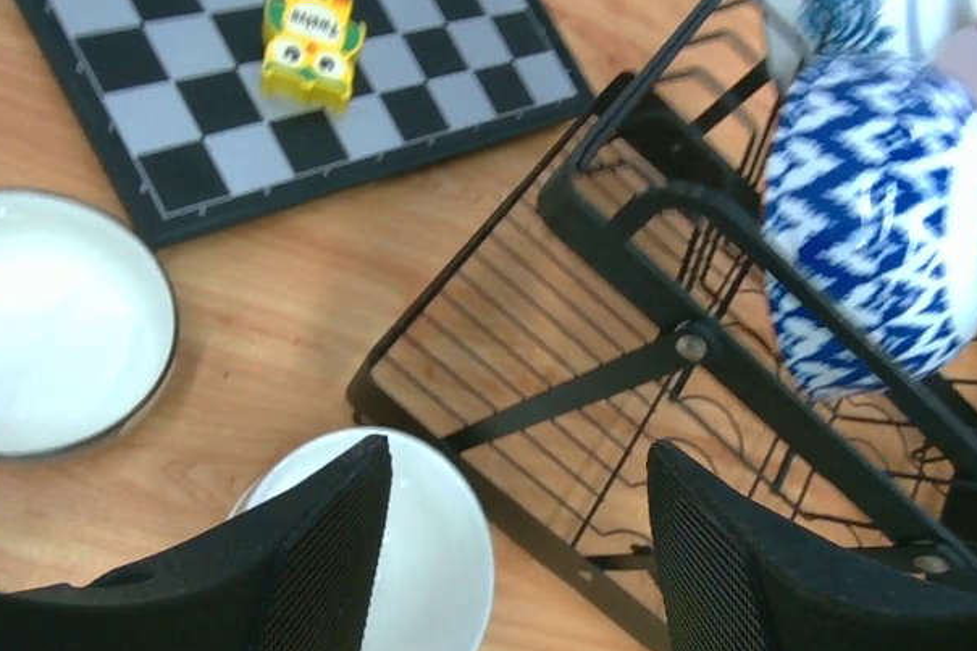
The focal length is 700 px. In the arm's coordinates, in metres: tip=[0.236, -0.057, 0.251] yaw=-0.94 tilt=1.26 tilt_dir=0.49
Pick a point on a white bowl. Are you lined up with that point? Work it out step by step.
White bowl: pixel (5, 319)
Where the gripper would land if lowered vertically: (323, 548)
Error right in the image ~ -0.155 m
Error up in the image ~ 0.087 m
Image right, in the arm's axes = (cos(yaw), sin(yaw)) = (cos(-0.94), sin(-0.94)) = (0.590, -0.808)
Image up, in the arm's axes = (-sin(yaw), cos(yaw)) = (0.808, 0.590)
Move = error right * image right + error up * image up = -0.155 * (0.590, -0.808) + 0.087 * (0.808, 0.590) = (-0.021, 0.177) m
Goal = tip + move = (0.236, -0.057) + (-0.021, 0.177) = (0.215, 0.120) m
Length of the move = sqrt((-0.021)**2 + 0.177**2) = 0.178 m
Lined up (within 0.02 m)? 0.178 >= 0.02, so no
